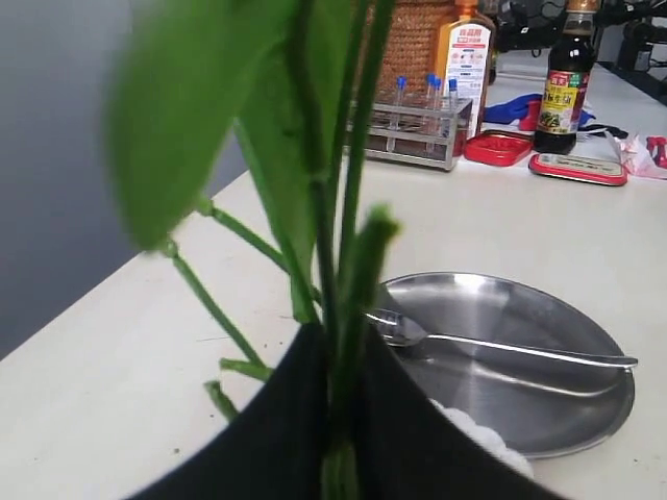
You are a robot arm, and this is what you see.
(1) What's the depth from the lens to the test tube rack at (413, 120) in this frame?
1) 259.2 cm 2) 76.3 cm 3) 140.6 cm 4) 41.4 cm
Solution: 2)
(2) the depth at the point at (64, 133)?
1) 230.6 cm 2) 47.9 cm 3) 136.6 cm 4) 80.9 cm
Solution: 4)
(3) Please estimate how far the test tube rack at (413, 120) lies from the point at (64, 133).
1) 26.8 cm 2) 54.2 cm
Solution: 2)
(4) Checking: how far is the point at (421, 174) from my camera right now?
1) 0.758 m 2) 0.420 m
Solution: 1)
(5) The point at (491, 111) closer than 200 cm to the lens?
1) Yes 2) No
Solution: 1)
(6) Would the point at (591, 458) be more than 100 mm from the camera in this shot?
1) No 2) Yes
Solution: 2)
